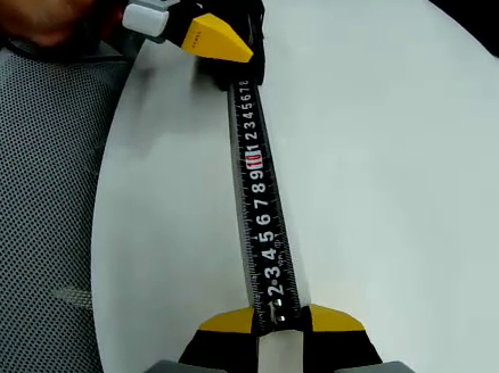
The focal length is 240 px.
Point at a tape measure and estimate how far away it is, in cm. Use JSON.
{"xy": [268, 257], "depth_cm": 11.9}
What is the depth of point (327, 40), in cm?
22.3
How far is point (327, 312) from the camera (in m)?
0.095
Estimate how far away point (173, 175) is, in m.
0.163
